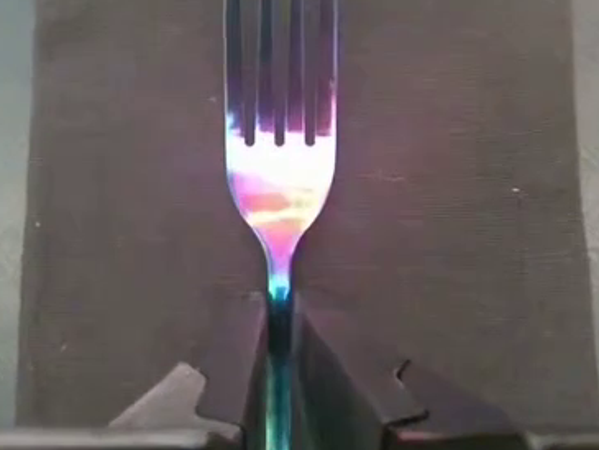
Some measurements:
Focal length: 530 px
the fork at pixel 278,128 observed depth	12 centimetres
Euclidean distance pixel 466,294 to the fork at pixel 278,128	5 centimetres
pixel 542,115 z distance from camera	12 centimetres
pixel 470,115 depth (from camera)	12 centimetres
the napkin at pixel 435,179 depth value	12 centimetres
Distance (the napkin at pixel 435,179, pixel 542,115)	3 centimetres
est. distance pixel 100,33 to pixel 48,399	9 centimetres
